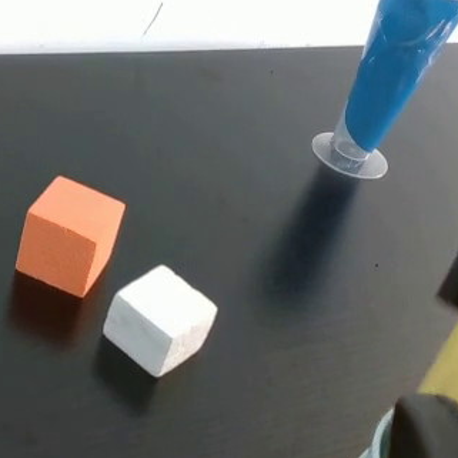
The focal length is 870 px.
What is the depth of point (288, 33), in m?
0.727
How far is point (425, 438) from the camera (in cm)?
10.1
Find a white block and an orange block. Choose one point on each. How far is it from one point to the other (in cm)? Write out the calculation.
White block: at (159, 318), depth ≈ 37.1 cm
Orange block: at (73, 223), depth ≈ 39.7 cm
Difference across the image ≈ 5.7 cm
Depth difference = 39.7 - 37.1 = 2.6 cm
Straight-line distance = √(difference across the image² + depth difference²) = √(5.7² + 2.6²) = 6.3 cm
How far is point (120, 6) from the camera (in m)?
0.625
